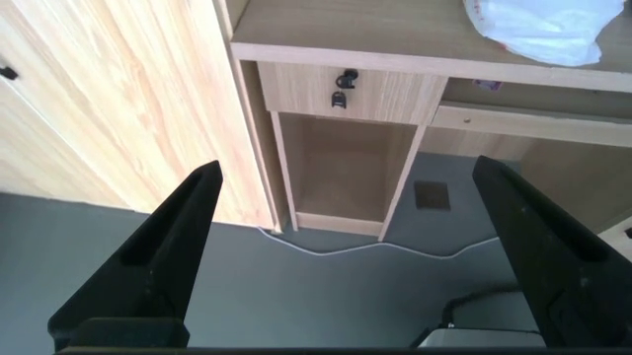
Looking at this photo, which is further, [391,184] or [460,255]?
[460,255]

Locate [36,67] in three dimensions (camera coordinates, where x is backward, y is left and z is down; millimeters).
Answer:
(-589, 500, -205)

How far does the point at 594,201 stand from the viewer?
2.822ft

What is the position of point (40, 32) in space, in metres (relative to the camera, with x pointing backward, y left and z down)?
(-0.523, 0.436, -0.238)

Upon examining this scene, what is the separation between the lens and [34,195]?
1215mm

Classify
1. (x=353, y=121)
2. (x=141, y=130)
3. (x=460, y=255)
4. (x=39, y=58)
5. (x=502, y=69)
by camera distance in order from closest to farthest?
(x=502, y=69)
(x=39, y=58)
(x=141, y=130)
(x=460, y=255)
(x=353, y=121)

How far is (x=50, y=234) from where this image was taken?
3.701 ft

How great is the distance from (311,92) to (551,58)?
13.26 inches

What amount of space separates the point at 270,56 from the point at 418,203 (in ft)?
2.77

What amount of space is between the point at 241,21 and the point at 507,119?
45.8 cm

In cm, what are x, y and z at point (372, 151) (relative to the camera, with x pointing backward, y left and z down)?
(-115.0, -18.9, -10.8)

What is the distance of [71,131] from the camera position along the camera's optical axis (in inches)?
29.27

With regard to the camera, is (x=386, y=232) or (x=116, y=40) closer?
(x=116, y=40)

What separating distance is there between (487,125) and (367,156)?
57.7cm

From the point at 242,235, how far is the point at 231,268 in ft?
0.39

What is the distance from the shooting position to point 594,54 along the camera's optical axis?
43.2 centimetres

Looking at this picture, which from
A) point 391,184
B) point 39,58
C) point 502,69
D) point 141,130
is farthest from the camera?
point 391,184

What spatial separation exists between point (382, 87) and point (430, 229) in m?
0.73

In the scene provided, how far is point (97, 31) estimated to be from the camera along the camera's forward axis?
1.657 ft

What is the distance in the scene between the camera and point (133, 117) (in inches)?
26.25

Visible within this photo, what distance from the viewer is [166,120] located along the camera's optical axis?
2.172ft

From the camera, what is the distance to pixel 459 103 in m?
0.56
